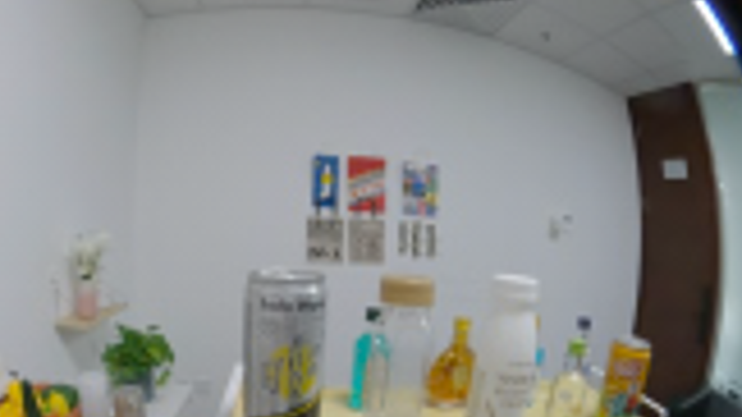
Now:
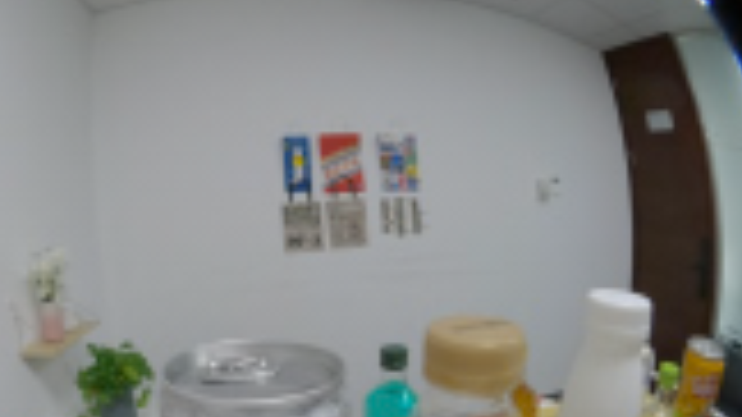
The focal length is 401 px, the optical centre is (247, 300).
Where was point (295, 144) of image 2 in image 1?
[325, 162]
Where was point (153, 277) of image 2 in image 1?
[181, 271]
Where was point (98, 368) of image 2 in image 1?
[125, 346]
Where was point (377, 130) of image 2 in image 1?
[403, 157]
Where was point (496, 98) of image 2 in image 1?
[519, 136]
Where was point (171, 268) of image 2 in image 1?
[199, 265]
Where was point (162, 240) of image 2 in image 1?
[193, 238]
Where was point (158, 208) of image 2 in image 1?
[192, 208]
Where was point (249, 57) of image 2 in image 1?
[291, 76]
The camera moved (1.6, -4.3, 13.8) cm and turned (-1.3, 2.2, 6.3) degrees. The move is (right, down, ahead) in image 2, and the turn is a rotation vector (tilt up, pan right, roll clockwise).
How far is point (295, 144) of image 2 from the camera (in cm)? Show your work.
Match in image 1: (325, 162)
Lens distortion: too large to triangulate
Estimated depth ≈ 180.9 cm
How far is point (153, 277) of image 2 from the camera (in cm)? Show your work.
Match in image 1: (181, 271)
Lens distortion: small
Corrected for the turn = (181, 271) rotated by (1.3, -2.2, -6.3) degrees = (162, 270)
Disparity in x = 162 − 153 = 9 px, too small to triangulate
Estimated depth ≈ 196.4 cm
